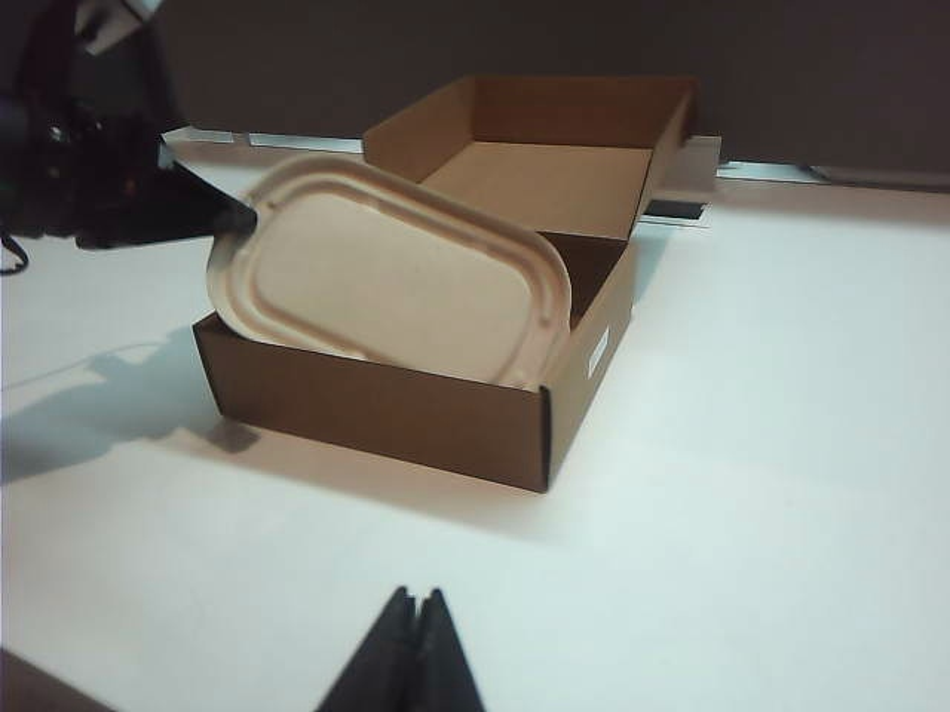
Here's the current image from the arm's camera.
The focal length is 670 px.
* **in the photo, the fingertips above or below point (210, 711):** Above.
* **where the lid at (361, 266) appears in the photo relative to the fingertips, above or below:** Above.
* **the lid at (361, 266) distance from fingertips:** 31 cm.
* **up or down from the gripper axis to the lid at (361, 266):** Down.
